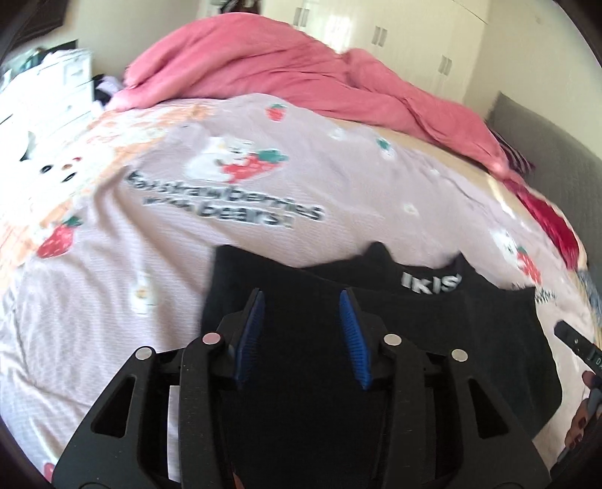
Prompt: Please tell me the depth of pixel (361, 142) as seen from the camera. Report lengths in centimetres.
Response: 47.3 cm

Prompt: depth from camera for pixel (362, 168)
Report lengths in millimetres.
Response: 386 mm

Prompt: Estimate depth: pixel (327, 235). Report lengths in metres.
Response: 0.250 m

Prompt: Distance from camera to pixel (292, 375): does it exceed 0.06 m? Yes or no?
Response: Yes

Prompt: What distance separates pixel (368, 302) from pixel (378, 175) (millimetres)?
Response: 272 mm

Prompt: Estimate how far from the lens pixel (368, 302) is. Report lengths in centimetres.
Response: 19.0 cm

